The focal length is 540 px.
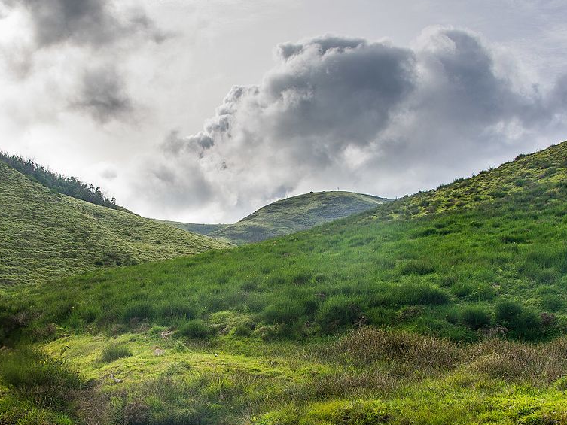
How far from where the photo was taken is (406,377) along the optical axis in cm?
1267

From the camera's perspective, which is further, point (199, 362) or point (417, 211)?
point (417, 211)

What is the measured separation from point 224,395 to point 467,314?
825cm

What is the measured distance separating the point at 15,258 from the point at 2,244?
3.39 metres

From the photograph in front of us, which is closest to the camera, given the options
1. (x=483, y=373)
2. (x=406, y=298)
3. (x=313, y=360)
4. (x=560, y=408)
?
(x=560, y=408)

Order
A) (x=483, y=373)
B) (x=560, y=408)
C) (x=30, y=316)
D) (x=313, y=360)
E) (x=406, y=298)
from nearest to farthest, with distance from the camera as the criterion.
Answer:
1. (x=560, y=408)
2. (x=483, y=373)
3. (x=313, y=360)
4. (x=406, y=298)
5. (x=30, y=316)

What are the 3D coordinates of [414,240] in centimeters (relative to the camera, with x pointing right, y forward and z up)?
(632, 2706, -142)

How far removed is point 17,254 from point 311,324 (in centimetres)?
4018

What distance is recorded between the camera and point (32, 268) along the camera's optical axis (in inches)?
1836

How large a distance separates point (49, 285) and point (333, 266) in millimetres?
21337

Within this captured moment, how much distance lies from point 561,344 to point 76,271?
4385 cm

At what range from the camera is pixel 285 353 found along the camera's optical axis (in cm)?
1649

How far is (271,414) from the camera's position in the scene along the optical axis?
11.1 metres

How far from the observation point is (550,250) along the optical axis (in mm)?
19837

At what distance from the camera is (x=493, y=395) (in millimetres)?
10536

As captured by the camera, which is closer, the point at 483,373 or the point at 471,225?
the point at 483,373

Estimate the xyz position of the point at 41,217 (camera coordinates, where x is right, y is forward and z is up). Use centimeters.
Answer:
(-2876, 6100, -52)

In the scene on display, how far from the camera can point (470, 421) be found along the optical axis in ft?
30.8

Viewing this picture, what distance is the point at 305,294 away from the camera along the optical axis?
20827 mm

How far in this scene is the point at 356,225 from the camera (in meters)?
36.0

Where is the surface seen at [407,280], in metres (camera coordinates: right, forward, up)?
(4.53, 20.31, -2.57)

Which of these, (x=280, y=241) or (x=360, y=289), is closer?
(x=360, y=289)

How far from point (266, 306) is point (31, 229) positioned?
44974mm
